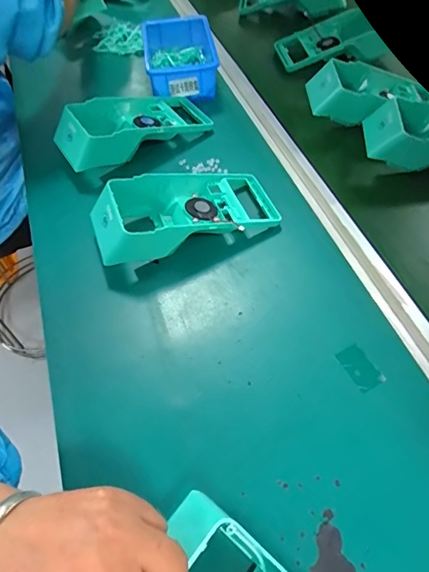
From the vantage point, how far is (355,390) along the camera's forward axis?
0.329 metres

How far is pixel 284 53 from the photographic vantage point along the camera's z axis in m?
0.616

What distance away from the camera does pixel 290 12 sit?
29.95 inches

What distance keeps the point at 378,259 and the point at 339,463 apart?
209 millimetres

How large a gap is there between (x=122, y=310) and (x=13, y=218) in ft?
1.417

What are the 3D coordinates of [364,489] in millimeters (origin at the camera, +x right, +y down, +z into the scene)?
(109, 147, 288)

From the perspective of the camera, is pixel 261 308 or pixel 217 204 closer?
pixel 261 308

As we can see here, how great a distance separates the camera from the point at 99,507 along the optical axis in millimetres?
205

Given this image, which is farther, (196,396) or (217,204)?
(217,204)

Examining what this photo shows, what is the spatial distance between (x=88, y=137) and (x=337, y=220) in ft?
0.952

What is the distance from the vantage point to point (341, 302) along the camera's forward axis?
1.231 ft

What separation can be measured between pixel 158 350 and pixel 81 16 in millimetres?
639

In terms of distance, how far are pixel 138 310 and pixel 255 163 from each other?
240 mm

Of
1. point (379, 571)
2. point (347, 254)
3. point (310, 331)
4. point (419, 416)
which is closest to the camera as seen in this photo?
point (379, 571)

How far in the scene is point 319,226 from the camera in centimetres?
43.1

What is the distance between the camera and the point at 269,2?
742 mm

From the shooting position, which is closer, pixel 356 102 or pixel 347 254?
pixel 347 254

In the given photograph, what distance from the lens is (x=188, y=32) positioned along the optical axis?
60.0 centimetres

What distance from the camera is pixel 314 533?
0.274m

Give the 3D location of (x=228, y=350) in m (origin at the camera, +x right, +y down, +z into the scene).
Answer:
(0.012, 0.058, 0.354)

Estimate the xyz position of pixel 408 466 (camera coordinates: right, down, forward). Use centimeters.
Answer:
(14.3, 13.3, 29.4)

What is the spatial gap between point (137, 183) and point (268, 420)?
262 mm

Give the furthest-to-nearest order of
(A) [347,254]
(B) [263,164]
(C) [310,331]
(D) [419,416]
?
(B) [263,164] → (A) [347,254] → (C) [310,331] → (D) [419,416]
